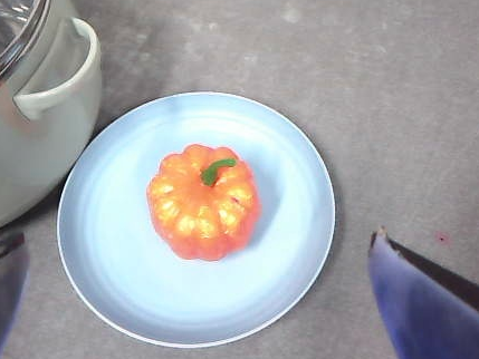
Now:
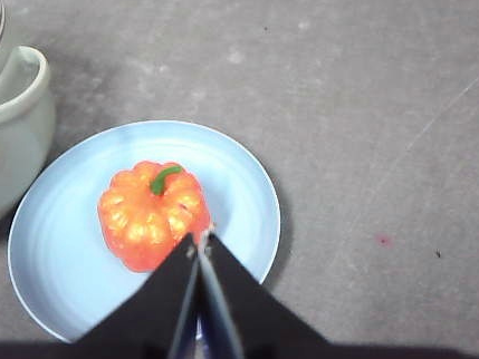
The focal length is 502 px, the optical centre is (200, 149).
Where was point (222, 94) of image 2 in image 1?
[276, 59]
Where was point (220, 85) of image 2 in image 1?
[274, 48]
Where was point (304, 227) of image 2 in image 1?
[357, 218]
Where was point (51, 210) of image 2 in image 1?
[98, 182]
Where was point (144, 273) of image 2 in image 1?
[193, 261]
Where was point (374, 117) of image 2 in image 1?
[442, 96]
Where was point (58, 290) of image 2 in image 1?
[107, 267]
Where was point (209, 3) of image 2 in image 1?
out of view
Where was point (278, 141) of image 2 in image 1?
[335, 117]
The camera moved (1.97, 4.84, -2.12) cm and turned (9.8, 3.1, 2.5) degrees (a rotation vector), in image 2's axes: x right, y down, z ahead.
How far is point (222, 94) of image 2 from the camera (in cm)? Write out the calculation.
Match in image 1: (276, 59)
Lens distortion: small
Without the rotation = (276, 59) rotated by (-9.8, -3.1, -2.5) degrees = (245, 144)
Disparity in y = 144 − 94 = 50 px
Pixels from centre = 144 − 149 = -5 px
Depth = (focal length × move down − pixels from centre × move ahead) ÷ disparity = (502 × 4.84 − (-5) × (-2.12)) ÷ 50 = (2429.68 − 10.6) ÷ 50 = 2419.08 ÷ 50 = 48.4 cm
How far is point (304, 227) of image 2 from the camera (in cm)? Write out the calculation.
Match in image 1: (357, 218)
Lens distortion: small
Without the rotation = (357, 218) rotated by (-9.8, -3.1, -2.5) degrees = (338, 300)
Disparity in y = 300 − 227 = 73 px
Pixels from centre = 300 − 149 = 151 px
Depth = (focal length × move down − pixels from centre × move ahead) ÷ disparity = (502 × 4.84 − 151 × (-2.12)) ÷ 73 = (2429.68 − (-320.12)) ÷ 73 = 2749.8 ÷ 73 = 37.7 cm
